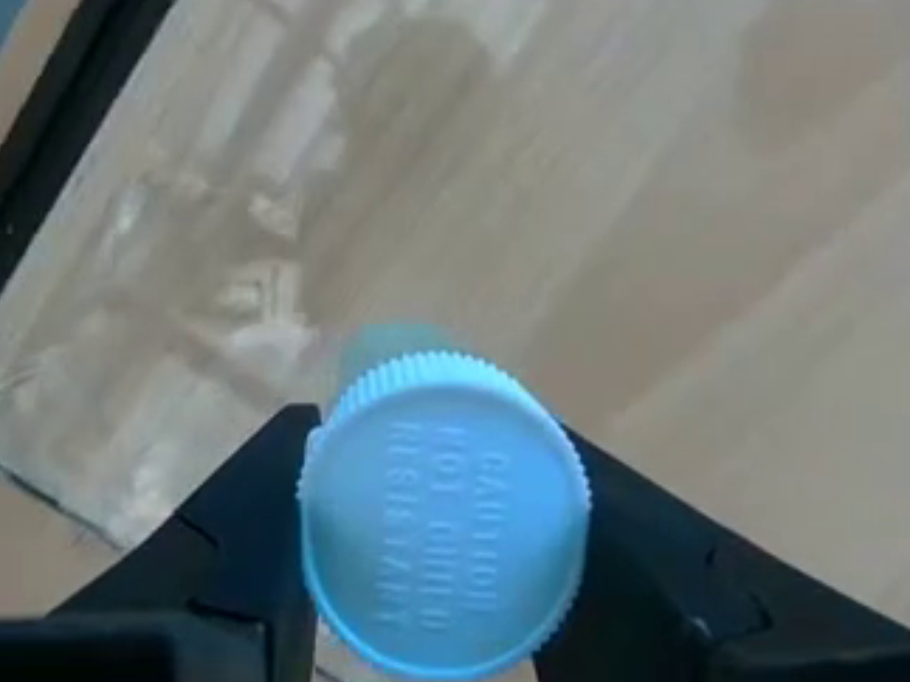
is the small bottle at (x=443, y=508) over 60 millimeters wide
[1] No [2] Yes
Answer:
1
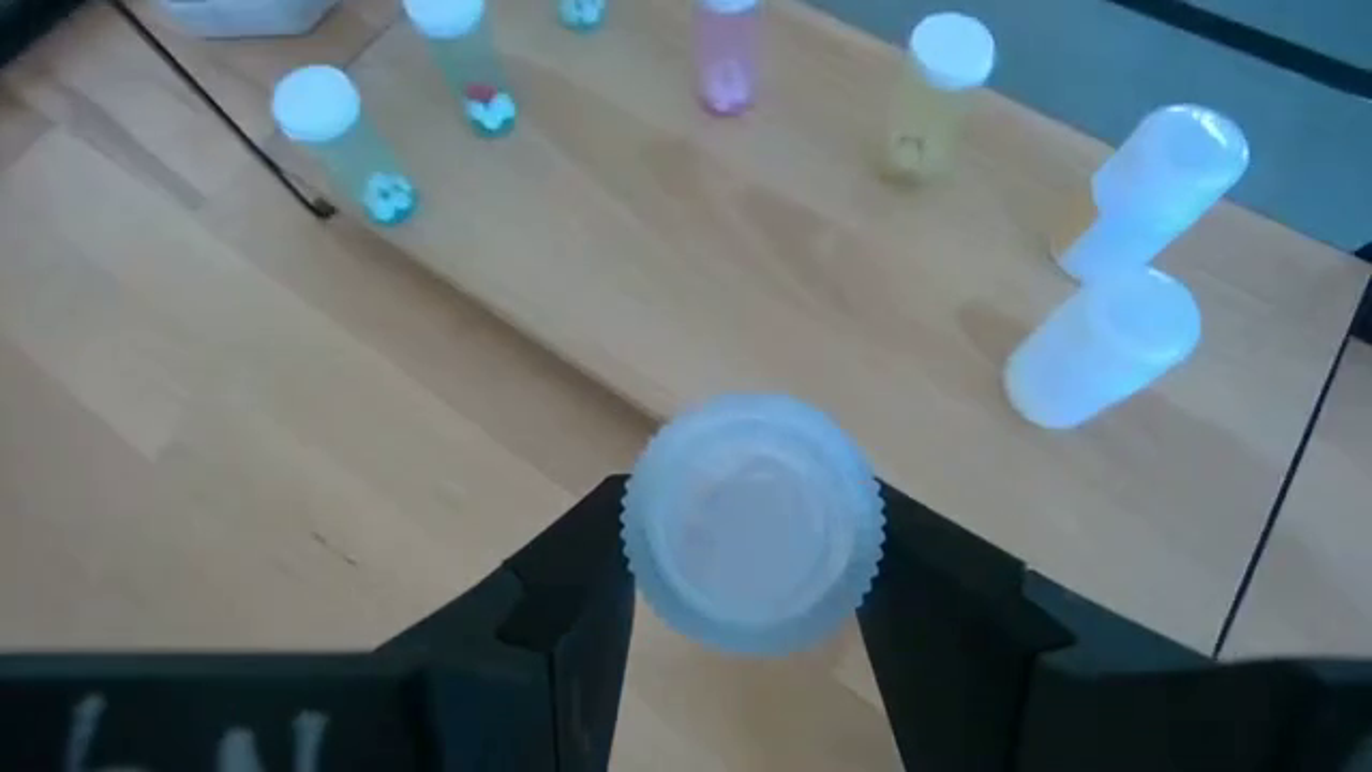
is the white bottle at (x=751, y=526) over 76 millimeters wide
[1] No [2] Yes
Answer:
1
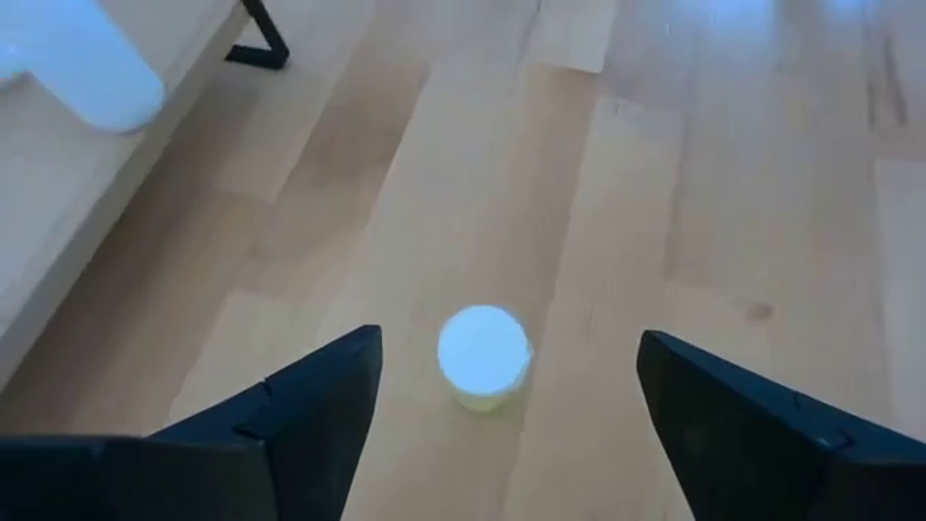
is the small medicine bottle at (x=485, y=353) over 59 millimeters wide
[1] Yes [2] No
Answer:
2
